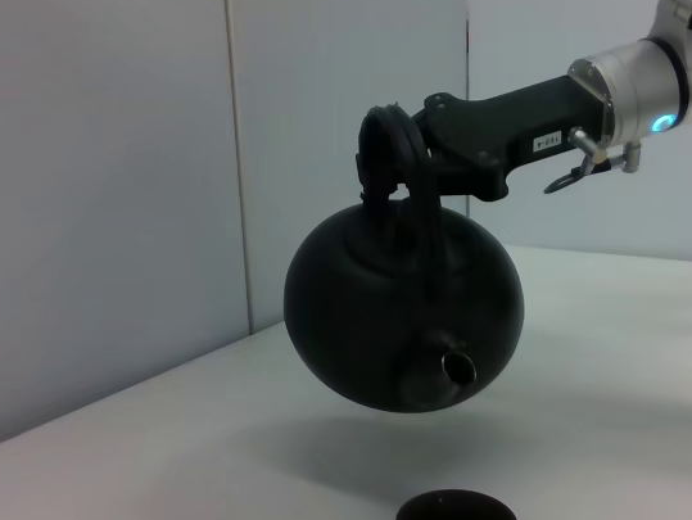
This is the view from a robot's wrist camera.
how far away is the spot at pixel column 455, row 113 from the spot at pixel column 224, row 139
Use inches. Roughly is fine. Tell me briefly.
Looks like 10 in.
Give the depth of the spot at pixel column 224, row 139 relative to the camera. Use inches. Roughly is fine. Tell me briefly.
25 in.
Please tell me the depth of the spot at pixel column 90, row 200 as seen from the camera. Use inches. Roughly is fine. Tell me briefly.
Estimated at 21 in.
Along the viewing direction, how far away is the spot at pixel column 378, row 459? Use inches. Roughly is fine. Tell me briefly.
Depth: 18 in.
